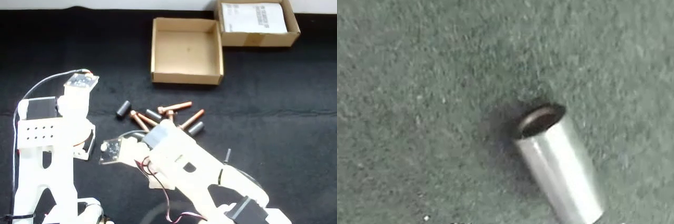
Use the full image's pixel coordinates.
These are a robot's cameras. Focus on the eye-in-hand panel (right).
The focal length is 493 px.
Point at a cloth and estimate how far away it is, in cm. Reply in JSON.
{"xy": [350, 40], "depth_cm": 14.9}
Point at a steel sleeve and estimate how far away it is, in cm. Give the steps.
Pixel: (559, 169)
Edges: (534, 180), (587, 154)
Span in pixels = √((587 − 534)² + (180 − 154)²) = 59 px
Real span ≈ 1.8 cm
Distance = focal length × real span ÷ span in pixels = 493 × 1.8 ÷ 59 = 15.0 cm
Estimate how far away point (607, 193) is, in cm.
17.0
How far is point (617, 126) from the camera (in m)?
0.158
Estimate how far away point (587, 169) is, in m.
0.158
